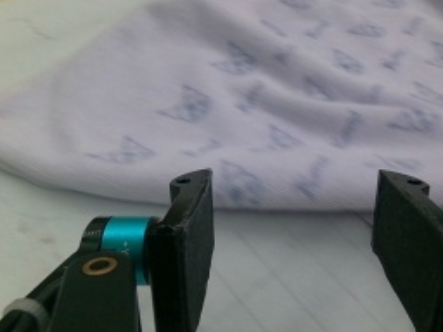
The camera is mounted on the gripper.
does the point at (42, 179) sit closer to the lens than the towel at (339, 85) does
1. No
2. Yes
2

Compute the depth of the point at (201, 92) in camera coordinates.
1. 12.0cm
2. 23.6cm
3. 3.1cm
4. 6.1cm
2

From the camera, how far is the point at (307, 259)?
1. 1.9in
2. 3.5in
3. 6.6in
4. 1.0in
3

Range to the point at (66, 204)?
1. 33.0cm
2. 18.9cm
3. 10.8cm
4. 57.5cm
2

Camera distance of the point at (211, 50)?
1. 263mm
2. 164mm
1

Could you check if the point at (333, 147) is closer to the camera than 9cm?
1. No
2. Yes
1

